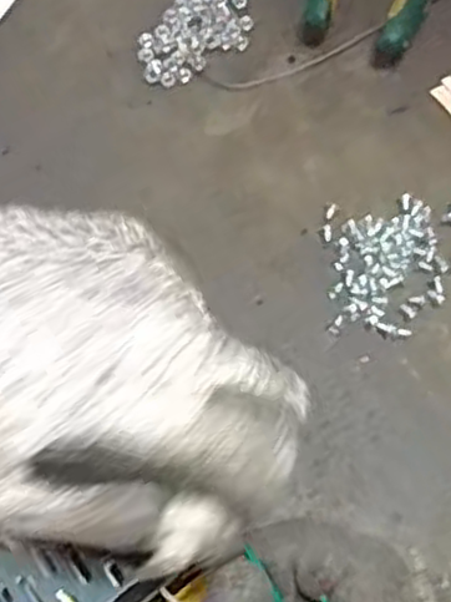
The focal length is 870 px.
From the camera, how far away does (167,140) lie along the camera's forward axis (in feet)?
1.247

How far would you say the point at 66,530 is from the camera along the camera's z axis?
8.53 inches

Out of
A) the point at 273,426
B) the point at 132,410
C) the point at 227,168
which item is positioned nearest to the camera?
the point at 132,410

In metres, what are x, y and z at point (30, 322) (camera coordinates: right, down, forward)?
(-0.046, 0.005, 0.208)

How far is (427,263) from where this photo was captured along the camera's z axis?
352 millimetres

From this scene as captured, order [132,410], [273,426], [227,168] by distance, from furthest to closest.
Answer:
[227,168], [273,426], [132,410]

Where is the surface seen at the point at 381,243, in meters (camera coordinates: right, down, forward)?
(0.064, -0.023, 0.354)

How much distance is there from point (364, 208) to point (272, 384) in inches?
6.16

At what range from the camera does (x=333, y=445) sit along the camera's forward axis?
327mm

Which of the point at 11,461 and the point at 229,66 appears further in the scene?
the point at 229,66

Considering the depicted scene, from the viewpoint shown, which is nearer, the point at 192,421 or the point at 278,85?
the point at 192,421

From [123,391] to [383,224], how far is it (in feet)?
0.616

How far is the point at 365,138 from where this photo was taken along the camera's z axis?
0.379m

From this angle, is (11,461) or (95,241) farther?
(95,241)

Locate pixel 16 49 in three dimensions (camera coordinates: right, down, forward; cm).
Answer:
(-9.4, -11.4, 39.4)

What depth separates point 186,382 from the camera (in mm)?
209

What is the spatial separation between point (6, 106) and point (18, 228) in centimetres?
17.2

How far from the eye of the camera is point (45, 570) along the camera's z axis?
28.6 cm

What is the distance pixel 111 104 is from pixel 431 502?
215 millimetres

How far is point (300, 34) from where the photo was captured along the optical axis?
0.394 m

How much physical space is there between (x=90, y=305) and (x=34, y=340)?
16 millimetres

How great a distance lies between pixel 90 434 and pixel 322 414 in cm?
14.8

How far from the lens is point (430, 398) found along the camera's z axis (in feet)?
1.092
